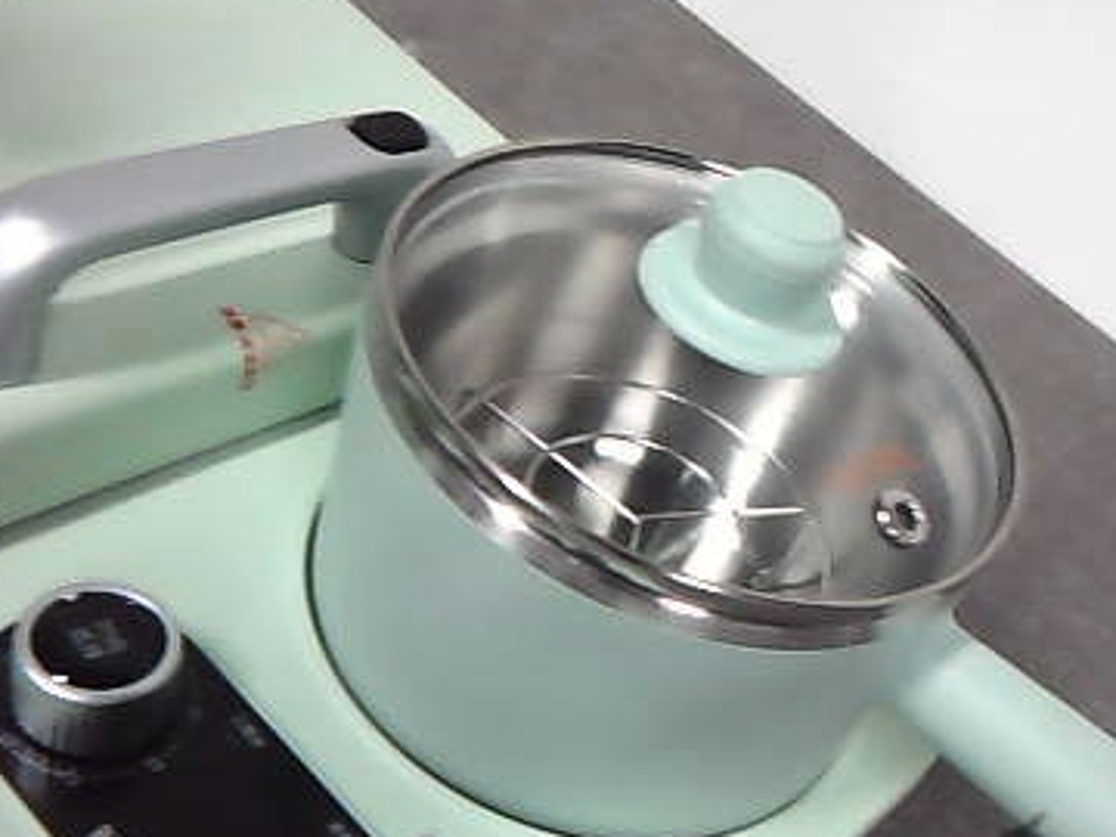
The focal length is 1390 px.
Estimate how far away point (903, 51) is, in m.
0.738
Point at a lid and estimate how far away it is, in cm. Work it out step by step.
Location: (720, 413)
Edge pixels: (370, 333), (1013, 455)
Size in pixels = √((1013 − 370)² + (455 − 333)²) = 654 px
Real size ≈ 15.6 cm
Distance = focal length × real size / size in pixels = 1390 × 15.6 / 654 = 33.2 cm
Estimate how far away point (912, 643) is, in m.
0.311
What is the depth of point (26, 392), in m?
0.316
